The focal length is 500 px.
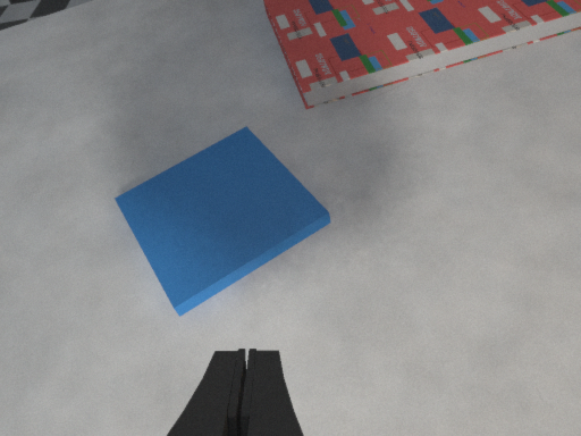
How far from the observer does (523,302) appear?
23.0 cm

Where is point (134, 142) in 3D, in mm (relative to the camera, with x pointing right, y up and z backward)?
(-110, 53, -353)

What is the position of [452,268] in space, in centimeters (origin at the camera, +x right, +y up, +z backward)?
(8.0, -2.5, -24.7)

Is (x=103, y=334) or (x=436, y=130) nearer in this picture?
(x=103, y=334)

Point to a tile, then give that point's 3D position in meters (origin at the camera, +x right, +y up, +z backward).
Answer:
(219,217), at (-0.040, 0.000, -0.283)

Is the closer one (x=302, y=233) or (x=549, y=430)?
(x=549, y=430)

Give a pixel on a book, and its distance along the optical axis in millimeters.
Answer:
(402, 38), 349 millimeters

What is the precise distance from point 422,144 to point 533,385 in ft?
0.49

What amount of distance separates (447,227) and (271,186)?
0.10 m

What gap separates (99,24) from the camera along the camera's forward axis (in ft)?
1.55

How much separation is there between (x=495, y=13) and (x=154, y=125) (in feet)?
0.83

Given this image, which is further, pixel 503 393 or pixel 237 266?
pixel 237 266

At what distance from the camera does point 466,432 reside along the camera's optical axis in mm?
201

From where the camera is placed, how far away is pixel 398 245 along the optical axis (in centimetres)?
26.1

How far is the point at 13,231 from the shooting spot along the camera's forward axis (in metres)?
0.32

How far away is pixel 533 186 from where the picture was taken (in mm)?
269

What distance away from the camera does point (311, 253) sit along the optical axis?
0.27m

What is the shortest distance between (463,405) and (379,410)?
1.35 inches

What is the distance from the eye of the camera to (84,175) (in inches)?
13.39
